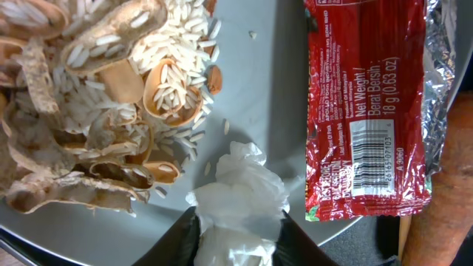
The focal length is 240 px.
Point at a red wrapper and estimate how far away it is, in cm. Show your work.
Pixel: (366, 165)
Opposite edges: (308, 110), (420, 110)
Apparent size = 420 - 308 = 112 px
Actual size ≈ 4.2 cm
Depth = focal length * actual size / apparent size = 240 * 4.2 / 112 = 9.0 cm
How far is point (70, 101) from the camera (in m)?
0.07
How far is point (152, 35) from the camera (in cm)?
7.6
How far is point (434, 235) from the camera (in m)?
0.12
